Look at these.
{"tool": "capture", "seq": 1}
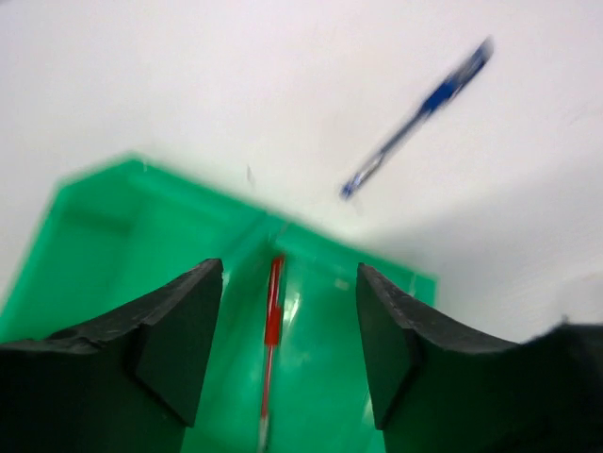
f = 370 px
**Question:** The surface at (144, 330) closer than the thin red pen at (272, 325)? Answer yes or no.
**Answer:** Yes

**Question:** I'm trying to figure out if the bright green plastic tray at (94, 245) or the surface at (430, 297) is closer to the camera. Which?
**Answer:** The surface at (430, 297)

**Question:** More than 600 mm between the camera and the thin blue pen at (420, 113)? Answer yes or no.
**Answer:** No

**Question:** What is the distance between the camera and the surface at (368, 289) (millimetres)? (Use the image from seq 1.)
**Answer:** 121 mm

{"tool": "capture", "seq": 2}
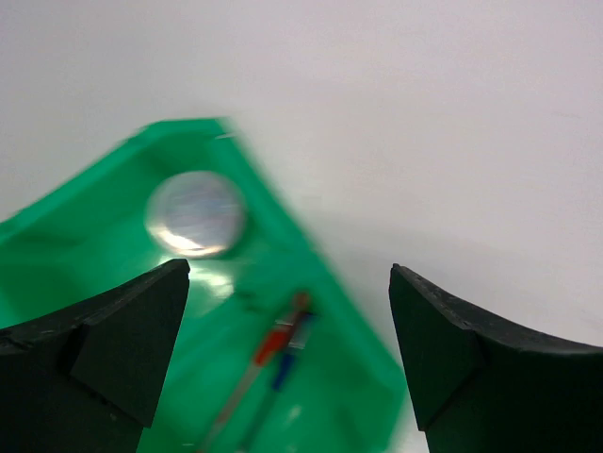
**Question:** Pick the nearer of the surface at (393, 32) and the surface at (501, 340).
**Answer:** The surface at (501, 340)

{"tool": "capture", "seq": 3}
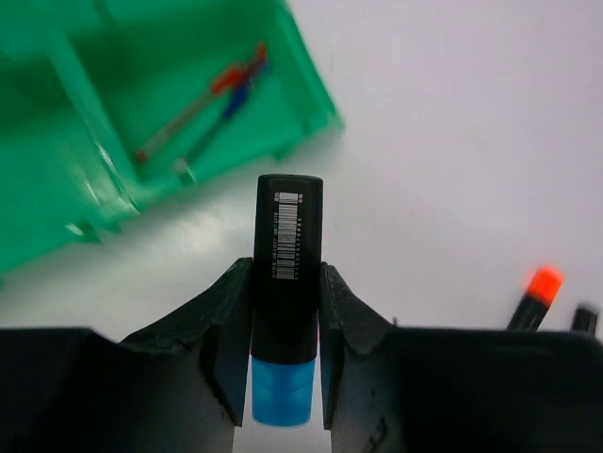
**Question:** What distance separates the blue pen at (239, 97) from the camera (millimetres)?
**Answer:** 309 mm

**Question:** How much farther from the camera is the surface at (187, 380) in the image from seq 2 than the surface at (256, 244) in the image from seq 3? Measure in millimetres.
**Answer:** 143 mm

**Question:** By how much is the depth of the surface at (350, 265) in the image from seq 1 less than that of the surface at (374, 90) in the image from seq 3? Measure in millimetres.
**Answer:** 120 mm

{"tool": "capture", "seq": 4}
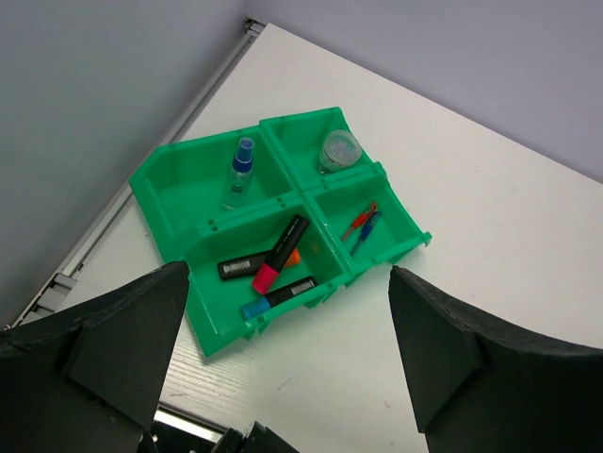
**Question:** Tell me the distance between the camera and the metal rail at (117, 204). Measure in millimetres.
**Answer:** 486 mm

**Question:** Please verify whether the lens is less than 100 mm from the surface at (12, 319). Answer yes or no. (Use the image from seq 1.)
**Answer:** No

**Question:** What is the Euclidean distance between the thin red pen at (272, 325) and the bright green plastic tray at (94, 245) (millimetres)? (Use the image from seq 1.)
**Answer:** 144 mm

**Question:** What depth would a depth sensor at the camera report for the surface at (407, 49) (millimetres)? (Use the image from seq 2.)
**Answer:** 314 mm

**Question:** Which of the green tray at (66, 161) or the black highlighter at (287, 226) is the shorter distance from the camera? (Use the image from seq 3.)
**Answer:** The black highlighter

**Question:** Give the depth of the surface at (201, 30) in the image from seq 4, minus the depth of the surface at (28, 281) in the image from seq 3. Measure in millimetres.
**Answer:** 307 mm

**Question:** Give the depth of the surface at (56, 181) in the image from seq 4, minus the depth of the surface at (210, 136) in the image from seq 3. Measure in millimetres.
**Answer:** 74 mm

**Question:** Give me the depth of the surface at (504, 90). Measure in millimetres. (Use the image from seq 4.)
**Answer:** 719 mm

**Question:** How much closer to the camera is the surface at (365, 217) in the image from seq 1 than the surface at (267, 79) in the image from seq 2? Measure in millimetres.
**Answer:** 44 mm

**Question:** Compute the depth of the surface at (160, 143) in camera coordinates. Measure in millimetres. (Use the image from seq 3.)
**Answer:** 290 mm

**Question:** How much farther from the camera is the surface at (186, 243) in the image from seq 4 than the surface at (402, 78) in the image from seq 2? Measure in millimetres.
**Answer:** 95 mm

